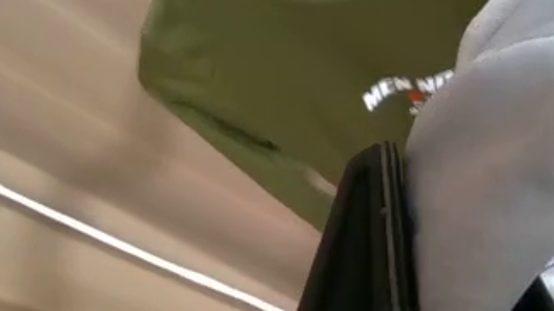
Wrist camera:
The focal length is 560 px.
<question>please estimate depth for the surface at [347, 128]
Report lengths in inches.</question>
<answer>The surface at [347, 128] is at a depth of 21.9 in.</answer>
<question>Between the surface at [118, 225] and the surface at [21, 41], which is further from where the shot was taken?</question>
<answer>Of the surface at [21, 41] and the surface at [118, 225], the camera is farther from the surface at [118, 225].</answer>
<question>Work out how far the surface at [339, 19] is from the camera's viewpoint. Report lengths in inches.</question>
<answer>In this image, the depth of the surface at [339, 19] is roughly 18.3 in.</answer>
<question>Need depth of the surface at [22, 9] from the camera. Report lengths in inches.</question>
<answer>Seen from the camera, the surface at [22, 9] lies at a depth of 20.7 in.</answer>
<question>depth from camera for the surface at [104, 17]
Report lengths in inches.</question>
<answer>The camera sees the surface at [104, 17] at a depth of 22.2 in.</answer>
